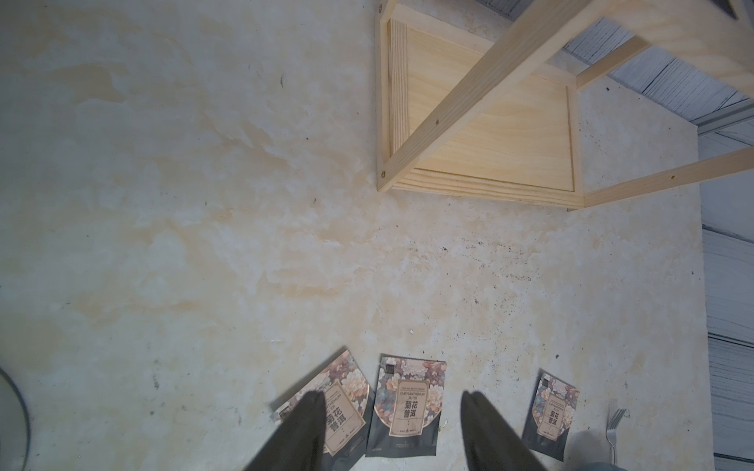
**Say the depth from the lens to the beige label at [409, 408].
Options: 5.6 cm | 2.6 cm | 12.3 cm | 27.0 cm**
27.0 cm

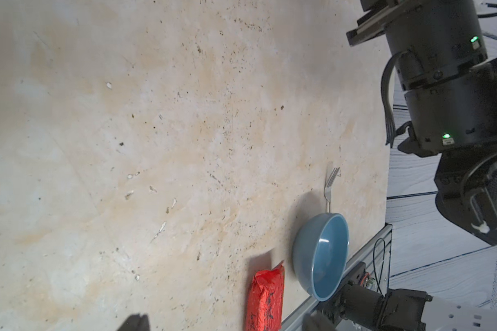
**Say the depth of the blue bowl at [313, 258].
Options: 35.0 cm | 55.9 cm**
35.0 cm

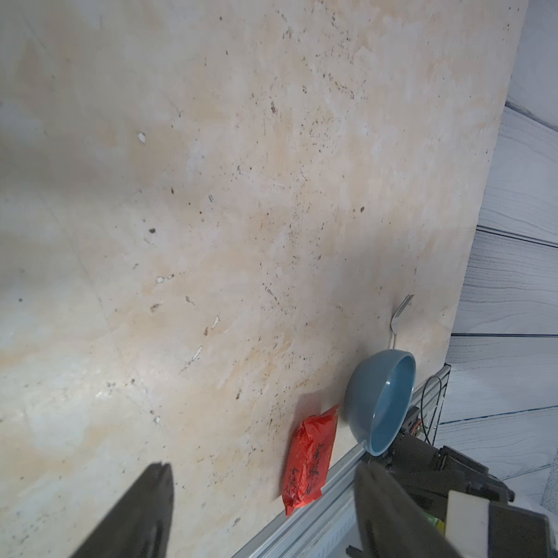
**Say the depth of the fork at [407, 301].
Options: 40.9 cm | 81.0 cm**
40.9 cm

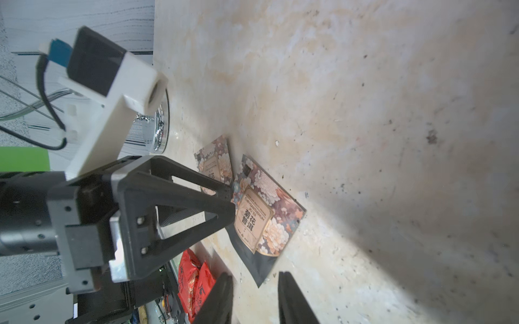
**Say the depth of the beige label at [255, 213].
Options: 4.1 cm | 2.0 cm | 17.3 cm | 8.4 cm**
17.3 cm

